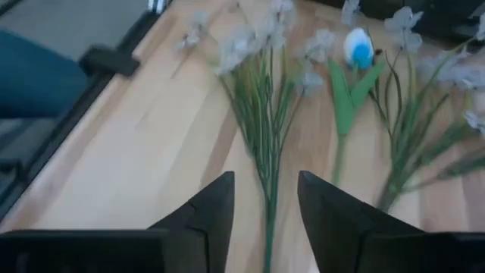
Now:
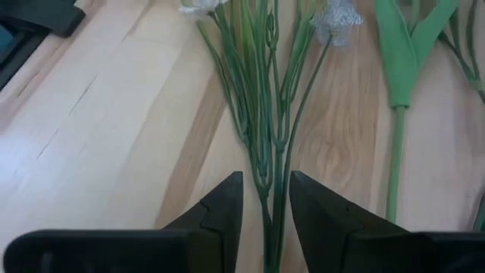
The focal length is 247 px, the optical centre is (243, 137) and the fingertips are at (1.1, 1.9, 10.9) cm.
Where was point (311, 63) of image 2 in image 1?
[291, 106]
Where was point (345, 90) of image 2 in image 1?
[312, 124]
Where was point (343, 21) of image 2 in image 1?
[312, 81]
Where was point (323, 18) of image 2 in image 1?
[299, 79]
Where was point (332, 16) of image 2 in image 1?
[305, 78]
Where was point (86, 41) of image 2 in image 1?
[142, 81]
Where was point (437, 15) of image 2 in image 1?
[366, 81]
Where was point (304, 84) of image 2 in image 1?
[288, 119]
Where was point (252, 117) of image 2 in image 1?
[255, 138]
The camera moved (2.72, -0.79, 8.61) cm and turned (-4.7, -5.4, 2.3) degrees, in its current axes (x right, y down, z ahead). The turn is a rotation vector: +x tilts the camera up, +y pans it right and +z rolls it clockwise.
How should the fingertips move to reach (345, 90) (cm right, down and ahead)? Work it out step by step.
Same point in image 1: (312, 124)
Lens distortion: small
With the camera's turn undone = (312, 124) rotated by (4.7, 5.4, -2.3) degrees = (338, 99)
Parallax in y = 99 - 90 = 9 px, too small to triangulate
Estimated depth ~ 15.3 cm
Right of the camera = (x - centre x) * depth / focal length = (345 - 243) * 15.3 / 247 = 6.3 cm
Down from the camera = (y - centre y) * depth / focal length = (90 - 137) * 15.3 / 247 = -2.9 cm
From the fingertips = (right, down, depth) - fingertips = (6.3, -2.9, 15.3) - (1.1, 1.9, 10.9) = (5.2, -4.8, 4.4) cm
Would the fingertips close on that exact spot? no
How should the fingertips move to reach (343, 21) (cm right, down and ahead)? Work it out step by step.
Same point in image 1: (312, 81)
Lens distortion: small
With the camera's turn undone = (312, 81) rotated by (4.7, 5.4, -2.3) degrees = (337, 54)
Parallax in y = 54 - 21 = 33 px
Pixels from centre = 54 - 137 = -83 px
Depth = (focal length * move down - pixels from centre * move ahead) / parallax = (247 * (-0.79) - (-83) * 8.61) / 33 = (-195.13 - (-714.63)) / 33 = 519.5 / 33 = 15.7 cm
Right of the camera = (x - centre x) * depth / focal length = (343 - 243) * 15.7 / 247 = 6.4 cm
Down from the camera = (y - centre y) * depth / focal length = (21 - 137) * 15.7 / 247 = -7.4 cm
From the fingertips = (right, down, depth) - fingertips = (6.4, -7.4, 15.7) - (1.1, 1.9, 10.9) = (5.3, -9.3, 4.8) cm
Would the fingertips close on that exact spot? no
